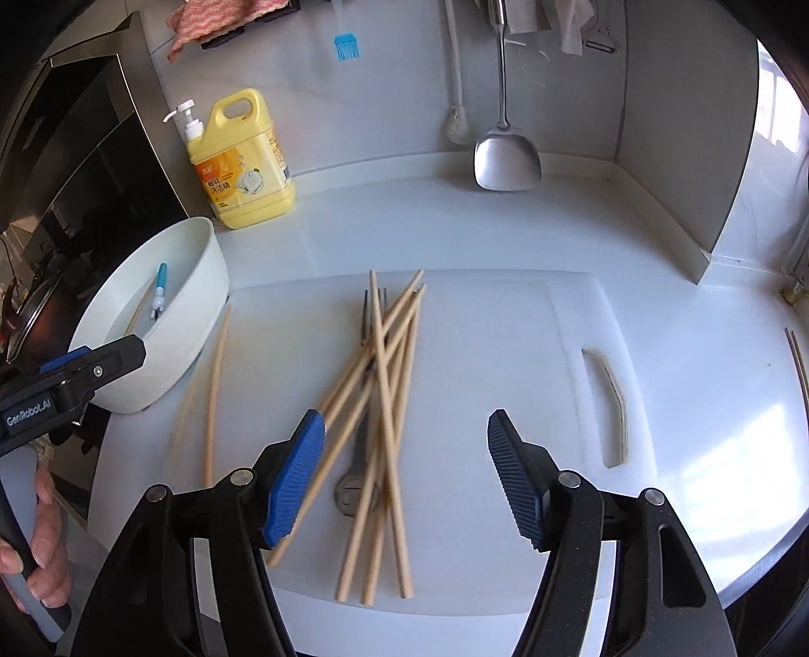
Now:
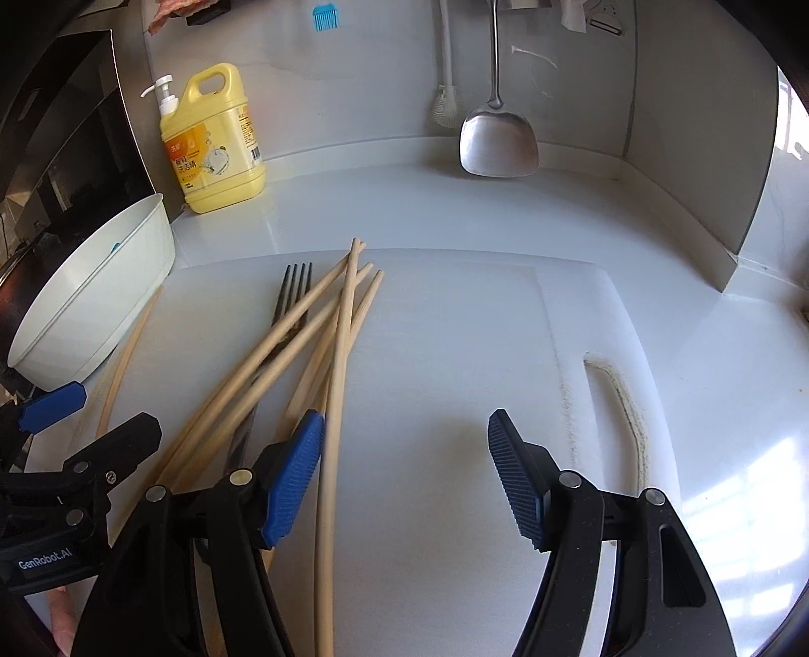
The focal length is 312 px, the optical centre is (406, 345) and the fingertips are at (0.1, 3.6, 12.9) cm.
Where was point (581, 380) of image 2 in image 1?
[583, 377]
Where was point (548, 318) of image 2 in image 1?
[557, 322]
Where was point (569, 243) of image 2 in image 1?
[569, 254]
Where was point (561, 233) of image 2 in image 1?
[563, 244]
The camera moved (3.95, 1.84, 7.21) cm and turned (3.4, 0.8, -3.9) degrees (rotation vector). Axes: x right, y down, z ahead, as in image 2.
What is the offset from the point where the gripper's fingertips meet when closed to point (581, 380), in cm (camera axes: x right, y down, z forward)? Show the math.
Match in image 1: (583, 377)
Lens distortion: too large to triangulate
Depth by eye ≈ 13.5 cm
Right of the camera ≈ 8.6 cm
Down from the camera ≈ 1.7 cm
From the fingertips = (right, down, depth) - fingertips = (8.6, 1.7, 13.5) - (0.1, 3.6, 12.9) = (8.5, -1.9, 0.6) cm
Is that point where the fingertips would close? no
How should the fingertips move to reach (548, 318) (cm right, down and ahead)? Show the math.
Match in image 1: (557, 322)
Lens distortion: small
Without the rotation = (557, 322) rotated by (-3.4, -0.8, 3.9) degrees = (552, 351)
Shift in y = 351 - 318 = 33 px
Pixels from centre = 351 - 345 = 6 px
Depth = (focal length * move down - pixels from centre * move ahead) / shift = (312 * 1.84 - 6 * 7.21) / 33 = (574.08 - 43.26) / 33 = 530.82 / 33 = 16.1 cm
Right of the camera ≈ 7.9 cm
Down from the camera ≈ -1.5 cm
From the fingertips = (right, down, depth) - fingertips = (7.9, -1.5, 16.1) - (0.1, 3.6, 12.9) = (7.8, -5.1, 3.2) cm
Is that point where the fingertips would close? no
